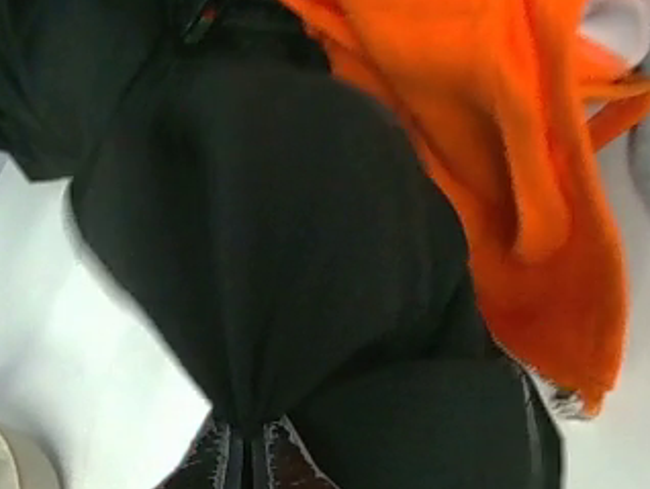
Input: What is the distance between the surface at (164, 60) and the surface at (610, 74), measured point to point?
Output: approx. 23.6 cm
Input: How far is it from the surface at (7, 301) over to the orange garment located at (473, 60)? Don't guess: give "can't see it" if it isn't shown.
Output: approx. 44.2 cm
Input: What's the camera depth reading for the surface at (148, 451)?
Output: approx. 54.0 cm
